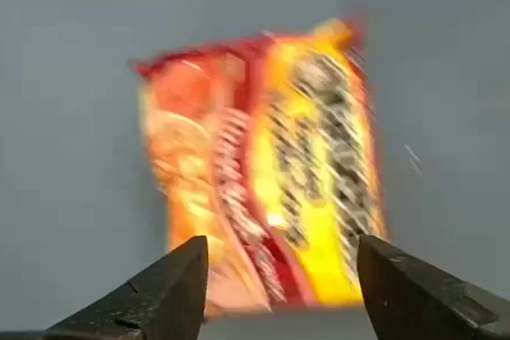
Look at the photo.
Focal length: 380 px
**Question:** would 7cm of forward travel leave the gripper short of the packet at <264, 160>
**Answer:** No

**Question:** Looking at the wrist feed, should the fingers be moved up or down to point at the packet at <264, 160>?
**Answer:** Up

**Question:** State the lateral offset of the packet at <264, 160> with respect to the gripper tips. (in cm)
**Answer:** Left: 0.8cm

